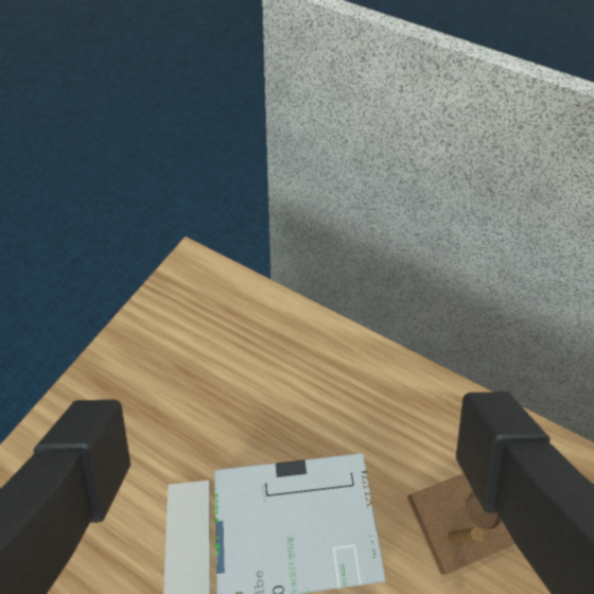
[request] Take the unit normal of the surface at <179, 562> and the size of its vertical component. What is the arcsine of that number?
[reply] 90°.
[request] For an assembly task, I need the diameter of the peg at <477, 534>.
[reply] 0.9 centimeters.
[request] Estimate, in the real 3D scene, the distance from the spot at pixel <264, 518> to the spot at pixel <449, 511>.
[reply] 14.8 centimeters.
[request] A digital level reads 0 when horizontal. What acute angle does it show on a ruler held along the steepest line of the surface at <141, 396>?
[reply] 0°.
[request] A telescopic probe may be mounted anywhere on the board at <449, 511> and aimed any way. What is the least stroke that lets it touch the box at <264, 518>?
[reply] 3.8 centimeters.
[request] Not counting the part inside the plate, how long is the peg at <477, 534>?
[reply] 4.9 centimeters.
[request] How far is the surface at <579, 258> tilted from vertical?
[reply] 0°.
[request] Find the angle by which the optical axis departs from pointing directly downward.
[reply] 30°.
